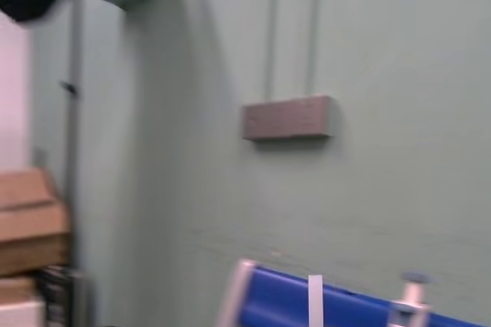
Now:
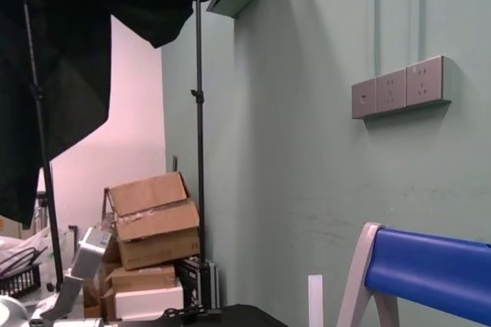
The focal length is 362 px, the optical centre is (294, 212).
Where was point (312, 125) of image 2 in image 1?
[202, 139]
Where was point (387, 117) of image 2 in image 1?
[275, 143]
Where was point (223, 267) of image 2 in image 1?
[95, 280]
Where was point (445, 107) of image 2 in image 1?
[328, 142]
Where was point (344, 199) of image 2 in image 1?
[230, 217]
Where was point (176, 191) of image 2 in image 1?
[37, 191]
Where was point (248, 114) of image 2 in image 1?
[134, 116]
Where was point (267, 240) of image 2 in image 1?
[147, 253]
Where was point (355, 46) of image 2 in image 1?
[250, 68]
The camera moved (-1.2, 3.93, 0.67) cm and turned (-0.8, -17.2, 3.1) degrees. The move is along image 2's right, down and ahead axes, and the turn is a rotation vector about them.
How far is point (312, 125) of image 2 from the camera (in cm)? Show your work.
Match in image 1: (202, 139)
Lens distortion: small
Corrected for the turn = (202, 139) rotated by (0.8, 17.2, -3.1) degrees = (309, 138)
Parallax in y = 138 - 125 = 13 px
Pixels from centre = 138 - 212 = -74 px
Depth = (focal length * move down - pixels from centre * move ahead) / parallax = (362 * 3.93 - (-74) * 0.67) / 13 = (1422.66 - (-49.58)) / 13 = 1472.24 / 13 = 113.2 cm
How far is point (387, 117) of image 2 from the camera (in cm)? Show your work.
Match in image 1: (275, 143)
Lens distortion: small
Corrected for the turn = (275, 143) rotated by (0.8, 17.2, -3.1) degrees = (382, 134)
Parallax in y = 134 - 117 = 17 px
Pixels from centre = 134 - 212 = -78 px
Depth = (focal length * move down - pixels from centre * move ahead) / parallax = (362 * 3.93 - (-78) * 0.67) / 17 = (1422.66 - (-52.26)) / 17 = 1474.92 / 17 = 86.8 cm
